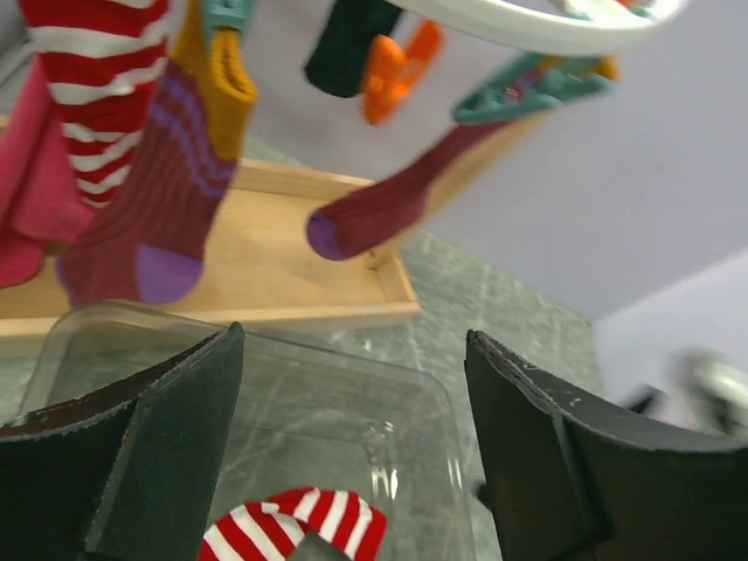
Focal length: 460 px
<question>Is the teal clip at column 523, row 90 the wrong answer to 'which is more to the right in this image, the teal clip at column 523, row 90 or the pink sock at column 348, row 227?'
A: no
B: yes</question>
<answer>A</answer>
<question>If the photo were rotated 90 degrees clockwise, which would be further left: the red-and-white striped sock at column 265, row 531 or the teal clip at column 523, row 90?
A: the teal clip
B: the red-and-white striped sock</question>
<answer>B</answer>
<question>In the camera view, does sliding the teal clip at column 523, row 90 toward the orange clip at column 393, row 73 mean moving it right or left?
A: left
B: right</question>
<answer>A</answer>
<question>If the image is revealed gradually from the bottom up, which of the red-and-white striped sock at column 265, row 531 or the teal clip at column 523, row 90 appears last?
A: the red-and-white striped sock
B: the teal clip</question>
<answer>B</answer>
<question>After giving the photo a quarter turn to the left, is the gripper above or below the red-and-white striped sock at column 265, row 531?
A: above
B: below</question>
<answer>A</answer>
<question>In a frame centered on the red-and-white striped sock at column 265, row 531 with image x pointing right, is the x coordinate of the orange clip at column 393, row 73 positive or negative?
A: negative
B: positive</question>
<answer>B</answer>
